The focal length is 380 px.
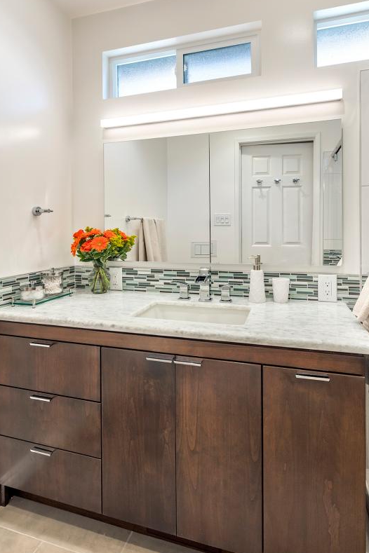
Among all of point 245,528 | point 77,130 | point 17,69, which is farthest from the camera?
point 77,130

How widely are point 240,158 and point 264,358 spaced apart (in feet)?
3.65

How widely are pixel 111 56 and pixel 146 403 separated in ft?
6.60

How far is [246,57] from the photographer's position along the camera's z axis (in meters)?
2.02

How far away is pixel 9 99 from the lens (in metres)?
1.87

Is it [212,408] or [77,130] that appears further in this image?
[77,130]

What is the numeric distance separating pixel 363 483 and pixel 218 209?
54.2 inches

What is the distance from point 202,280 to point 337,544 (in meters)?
1.22

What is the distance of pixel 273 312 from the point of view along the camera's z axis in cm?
165

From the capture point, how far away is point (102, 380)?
1535 millimetres

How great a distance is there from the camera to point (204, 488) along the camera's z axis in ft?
4.53

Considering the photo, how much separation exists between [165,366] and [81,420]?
0.47 m

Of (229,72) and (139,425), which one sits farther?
(229,72)

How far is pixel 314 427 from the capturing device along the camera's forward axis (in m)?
1.23

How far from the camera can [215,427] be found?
136 centimetres

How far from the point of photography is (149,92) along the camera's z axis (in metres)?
2.18

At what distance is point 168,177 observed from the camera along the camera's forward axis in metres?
2.11

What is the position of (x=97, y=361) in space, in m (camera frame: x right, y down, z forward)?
(-0.36, 0.35, 1.54)

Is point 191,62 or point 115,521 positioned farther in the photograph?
point 191,62

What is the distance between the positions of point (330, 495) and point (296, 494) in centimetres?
11

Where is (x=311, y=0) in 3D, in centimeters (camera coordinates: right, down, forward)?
(61, -132, 185)

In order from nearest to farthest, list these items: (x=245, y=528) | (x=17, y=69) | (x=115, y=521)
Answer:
(x=245, y=528)
(x=115, y=521)
(x=17, y=69)

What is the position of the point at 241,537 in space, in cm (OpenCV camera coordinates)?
(21, 95, 133)
